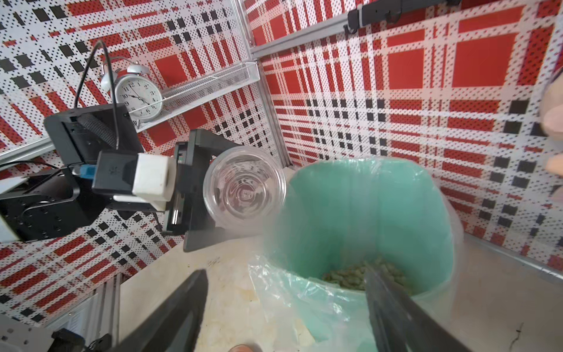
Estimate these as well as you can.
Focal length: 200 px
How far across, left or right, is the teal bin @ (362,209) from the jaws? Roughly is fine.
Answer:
Right 14cm
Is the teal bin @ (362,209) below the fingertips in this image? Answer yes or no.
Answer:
No
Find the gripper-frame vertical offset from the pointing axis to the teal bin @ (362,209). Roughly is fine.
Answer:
Down 13cm
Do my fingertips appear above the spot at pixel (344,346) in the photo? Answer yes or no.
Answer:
Yes
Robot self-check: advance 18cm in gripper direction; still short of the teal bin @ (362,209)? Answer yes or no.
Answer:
Yes
